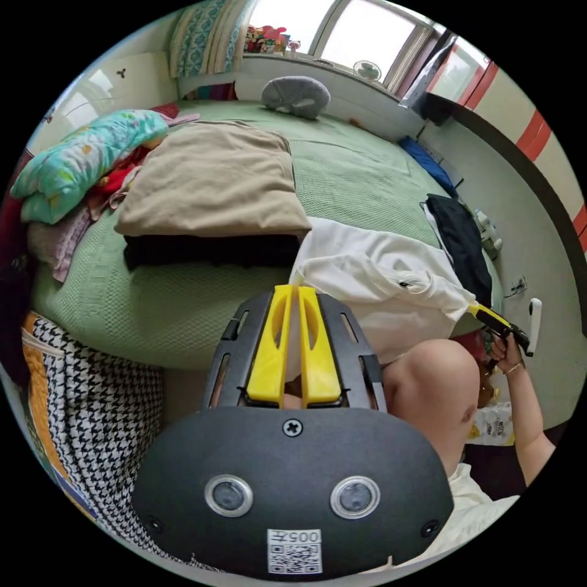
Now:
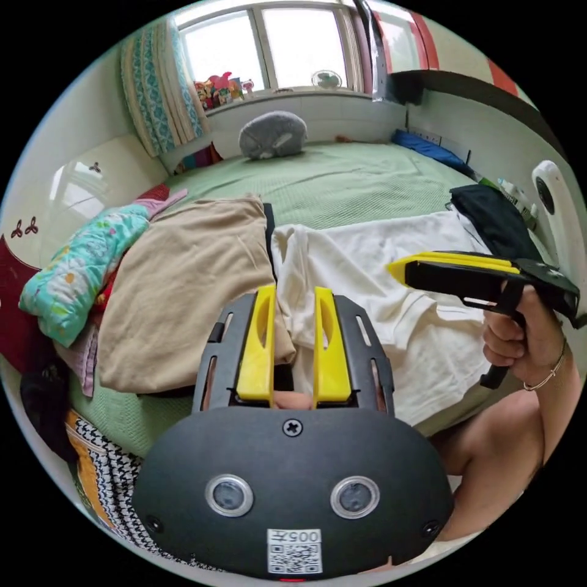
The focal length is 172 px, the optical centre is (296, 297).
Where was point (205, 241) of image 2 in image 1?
[246, 149]
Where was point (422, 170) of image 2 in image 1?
[412, 174]
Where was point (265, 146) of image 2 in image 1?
[286, 102]
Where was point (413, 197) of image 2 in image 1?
[396, 188]
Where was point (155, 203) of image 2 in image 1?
[165, 118]
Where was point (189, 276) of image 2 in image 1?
[235, 165]
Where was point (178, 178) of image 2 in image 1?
[187, 103]
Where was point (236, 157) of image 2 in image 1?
[253, 102]
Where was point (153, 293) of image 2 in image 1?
[201, 164]
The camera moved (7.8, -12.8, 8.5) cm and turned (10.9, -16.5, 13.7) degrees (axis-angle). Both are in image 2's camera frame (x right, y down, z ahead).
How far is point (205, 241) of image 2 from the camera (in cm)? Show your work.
Same point in image 1: (246, 149)
Lens distortion: too large to triangulate
Depth by eye ≈ 25.9 cm
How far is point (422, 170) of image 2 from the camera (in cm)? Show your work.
Same point in image 1: (412, 174)
Lens distortion: too large to triangulate
Depth by eye ≈ 59.3 cm
